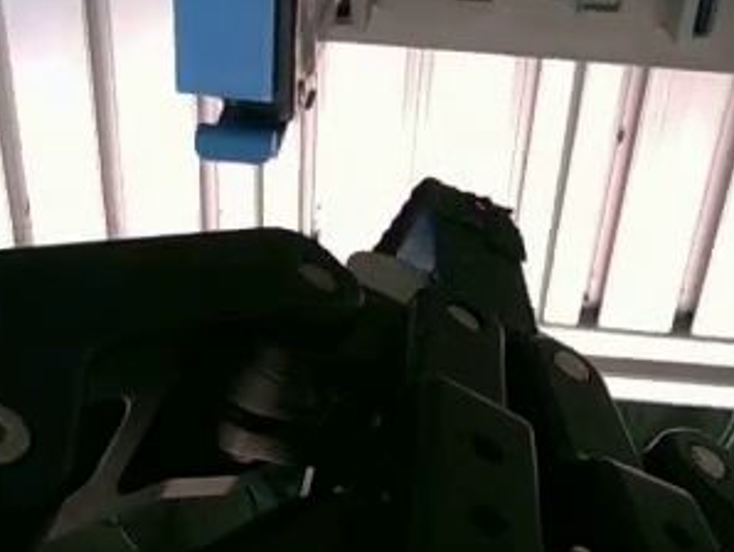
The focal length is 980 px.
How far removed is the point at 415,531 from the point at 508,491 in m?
0.014

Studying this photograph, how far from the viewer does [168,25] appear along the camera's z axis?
36.5cm

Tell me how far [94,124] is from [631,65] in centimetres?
20.5

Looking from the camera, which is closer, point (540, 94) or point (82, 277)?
point (82, 277)

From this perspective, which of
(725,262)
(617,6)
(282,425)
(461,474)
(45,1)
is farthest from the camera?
(725,262)

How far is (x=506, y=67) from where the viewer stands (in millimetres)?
363

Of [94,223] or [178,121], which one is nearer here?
[178,121]

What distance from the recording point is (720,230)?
1.279ft

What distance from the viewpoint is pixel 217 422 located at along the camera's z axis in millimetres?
108

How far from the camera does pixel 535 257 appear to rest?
0.402 meters

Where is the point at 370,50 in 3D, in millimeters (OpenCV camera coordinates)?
(2, -83, 363)

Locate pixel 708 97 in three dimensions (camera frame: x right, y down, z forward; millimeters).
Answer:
(128, -67, 363)

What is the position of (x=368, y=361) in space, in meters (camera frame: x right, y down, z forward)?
(0.000, 0.010, 0.112)

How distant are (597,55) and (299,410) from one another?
27.2 cm

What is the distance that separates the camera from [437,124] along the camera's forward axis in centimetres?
37.6

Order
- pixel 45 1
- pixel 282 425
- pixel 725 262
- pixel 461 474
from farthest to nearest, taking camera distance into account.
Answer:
pixel 725 262 > pixel 45 1 > pixel 282 425 > pixel 461 474

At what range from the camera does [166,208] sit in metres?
0.403

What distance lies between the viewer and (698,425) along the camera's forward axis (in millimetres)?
1473

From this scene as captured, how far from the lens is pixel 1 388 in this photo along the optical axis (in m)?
0.077

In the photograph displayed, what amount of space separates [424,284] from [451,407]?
0.136 feet

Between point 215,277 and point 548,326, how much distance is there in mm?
331

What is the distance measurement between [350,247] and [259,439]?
0.299 meters
